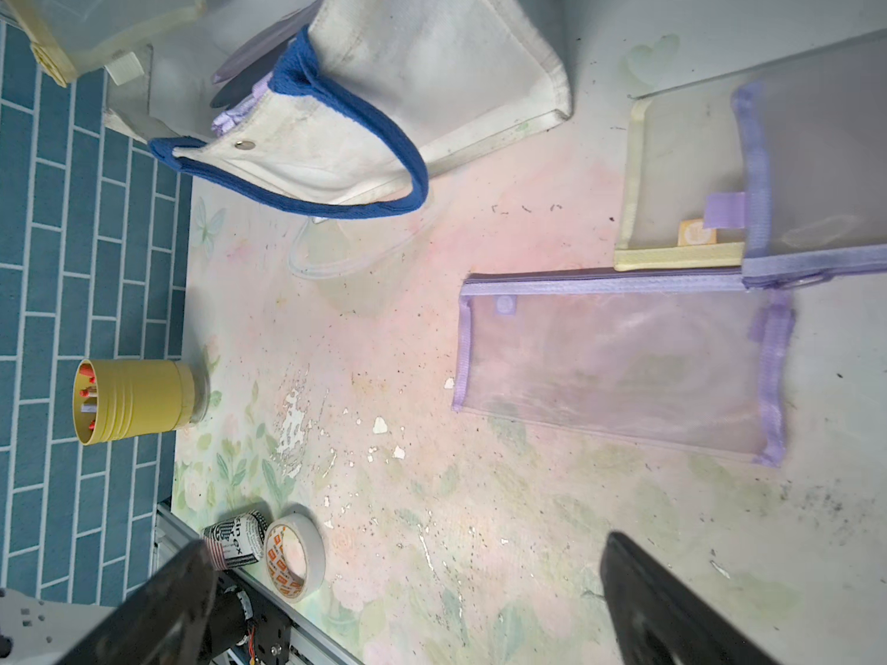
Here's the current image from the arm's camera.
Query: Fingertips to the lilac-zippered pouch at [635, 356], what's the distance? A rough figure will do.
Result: Approximately 27 cm.
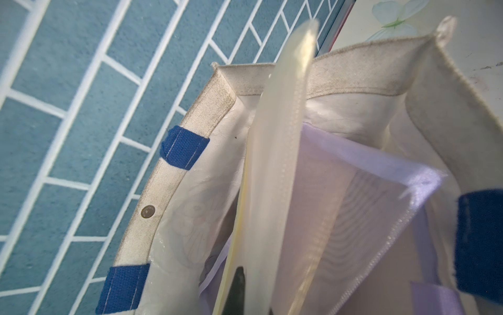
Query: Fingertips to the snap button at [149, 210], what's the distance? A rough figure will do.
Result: Approximately 13 cm.
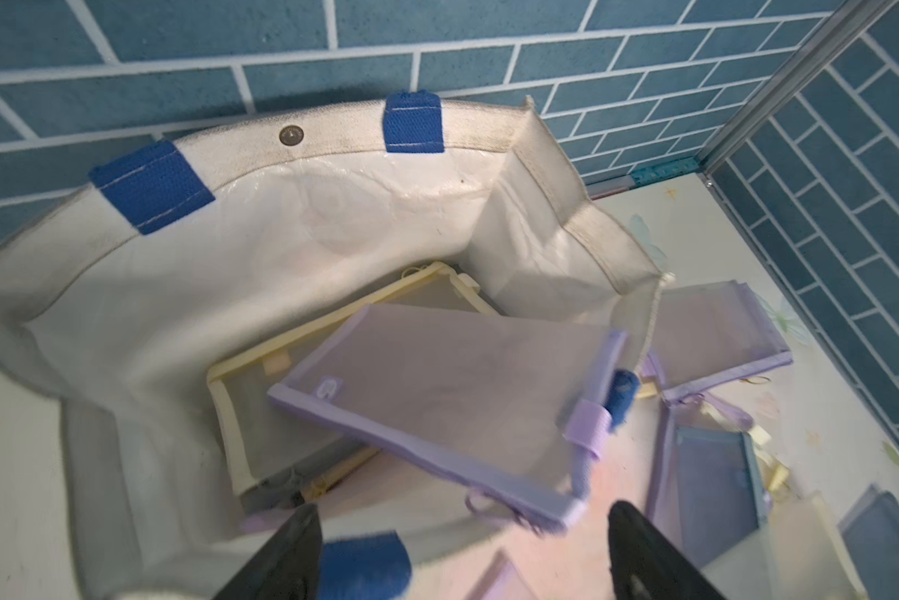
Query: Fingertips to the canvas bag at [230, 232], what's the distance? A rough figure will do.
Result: Approximately 22 cm.
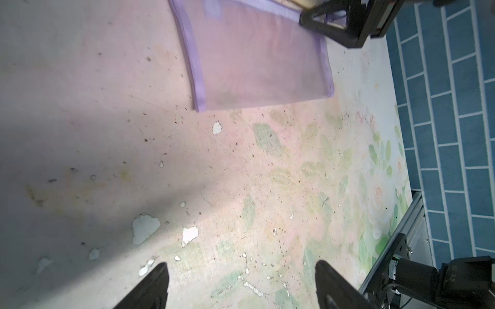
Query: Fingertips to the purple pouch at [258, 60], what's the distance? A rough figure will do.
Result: Approximately 19 cm.
